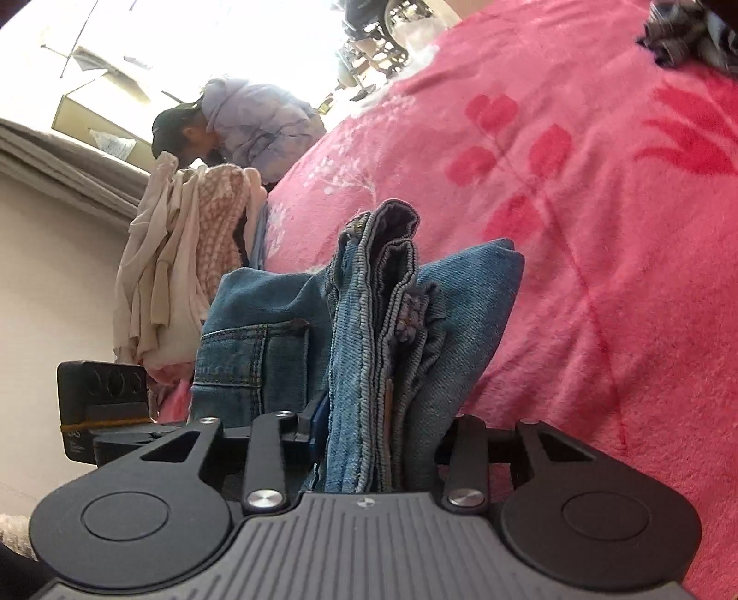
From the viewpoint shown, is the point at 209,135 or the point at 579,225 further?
the point at 209,135

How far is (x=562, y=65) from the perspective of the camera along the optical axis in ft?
0.708

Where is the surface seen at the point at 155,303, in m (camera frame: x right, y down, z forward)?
(-0.263, -0.017, 0.374)

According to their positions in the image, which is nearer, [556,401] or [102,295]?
[556,401]

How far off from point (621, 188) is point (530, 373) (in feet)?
0.408

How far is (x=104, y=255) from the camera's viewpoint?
1344 millimetres

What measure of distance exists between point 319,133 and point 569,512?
3.916 ft

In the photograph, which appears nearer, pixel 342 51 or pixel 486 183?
pixel 486 183

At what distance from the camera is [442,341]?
10.6 cm

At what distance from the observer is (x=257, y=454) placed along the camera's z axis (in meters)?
0.071

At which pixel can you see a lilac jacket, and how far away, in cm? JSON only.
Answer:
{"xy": [258, 125], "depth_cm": 96.7}

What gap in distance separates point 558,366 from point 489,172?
0.559 ft

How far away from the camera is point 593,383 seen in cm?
12.8

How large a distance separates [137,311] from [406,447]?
1.370 feet

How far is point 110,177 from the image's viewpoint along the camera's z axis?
1.204 metres

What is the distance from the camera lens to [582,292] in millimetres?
151

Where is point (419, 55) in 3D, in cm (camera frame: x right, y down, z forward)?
(8.7, -41.9, 43.0)

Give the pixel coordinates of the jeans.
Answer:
(369, 300)

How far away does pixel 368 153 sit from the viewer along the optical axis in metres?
0.393
